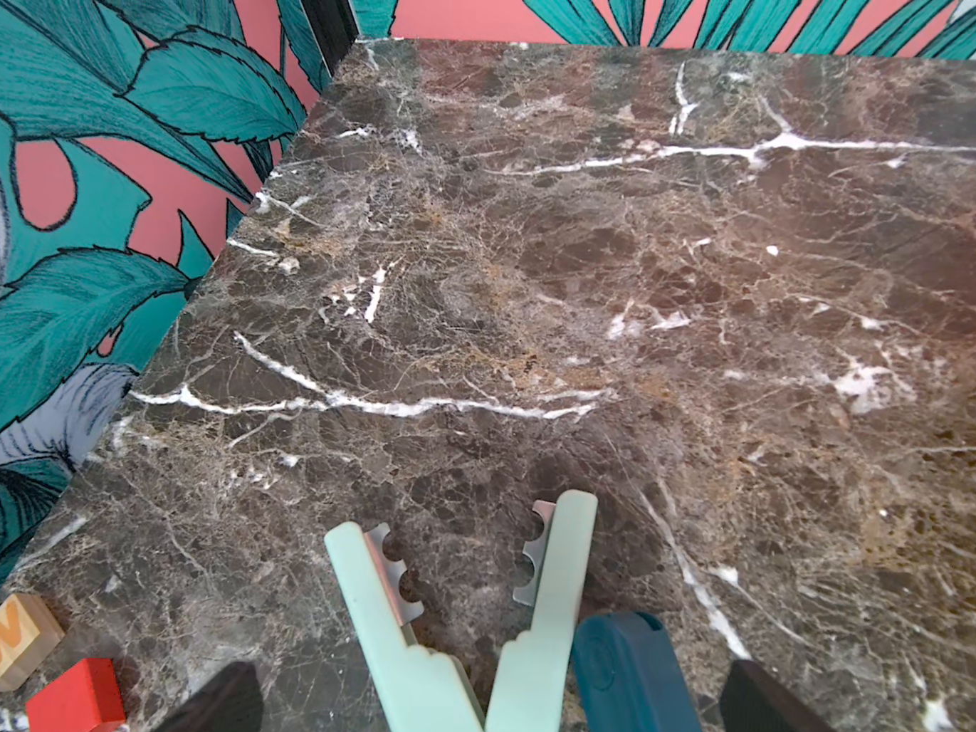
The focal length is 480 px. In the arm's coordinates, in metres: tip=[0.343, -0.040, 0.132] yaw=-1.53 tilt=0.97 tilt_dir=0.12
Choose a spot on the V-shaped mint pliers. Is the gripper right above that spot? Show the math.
V-shaped mint pliers: at (457, 686)
Spot straight below the gripper: (518, 686)
Error right in the image ≈ -0.023 m
Error up in the image ≈ 0.000 m
Image right, in the arm's axes = (cos(yaw), sin(yaw)) = (cos(-1.53), sin(-1.53)) = (0.041, -0.999)
Image up, in the arm's axes = (-sin(yaw), cos(yaw)) = (0.999, 0.041)
Move = error right × image right + error up × image up = -0.023 × (0.041, -0.999) + 0.000 × (0.999, 0.041) = (-0.001, 0.023) m
New position = tip + move = (0.343, -0.040) + (-0.001, 0.023) = (0.342, -0.017) m
Length of the move = √((-0.001)² + 0.023²) = 0.023 m
Lined up (within 0.02 m)? 0.023 ≥ 0.02, so no
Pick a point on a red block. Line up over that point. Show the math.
Red block: at (73, 709)
Spot straight below the gripper: (518, 686)
Error right in the image ≈ -0.194 m
Error up in the image ≈ -0.008 m
Image right, in the arm's axes = (cos(yaw), sin(yaw)) = (cos(-1.53), sin(-1.53)) = (0.041, -0.999)
Image up, in the arm's axes = (-sin(yaw), cos(yaw)) = (0.999, 0.041)
Move = error right × image right + error up × image up = -0.194 × (0.041, -0.999) + (-0.008) × (0.999, 0.041) = (-0.016, 0.193) m
New position = tip + move = (0.343, -0.040) + (-0.016, 0.193) = (0.327, 0.153) m
Length of the move = √((-0.016)² + 0.193²) = 0.194 m
Already lined up (within 0.02 m)? 0.194 ≥ 0.02, so no
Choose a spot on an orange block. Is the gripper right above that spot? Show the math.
Orange block: at (13, 641)
Spot straight below the gripper: (518, 686)
Error right in the image ≈ -0.239 m
Error up in the image ≈ 0.018 m
Image right, in the arm's axes = (cos(yaw), sin(yaw)) = (cos(-1.53), sin(-1.53)) = (0.041, -0.999)
Image up, in the arm's axes = (-sin(yaw), cos(yaw)) = (0.999, 0.041)
Move = error right × image right + error up × image up = -0.239 × (0.041, -0.999) + 0.018 × (0.999, 0.041) = (0.008, 0.239) m
New position = tip + move = (0.343, -0.040) + (0.008, 0.239) = (0.351, 0.199) m
Length of the move = √(0.008² + 0.239²) = 0.239 m
Lined up (within 0.02 m)? 0.239 ≥ 0.02, so no
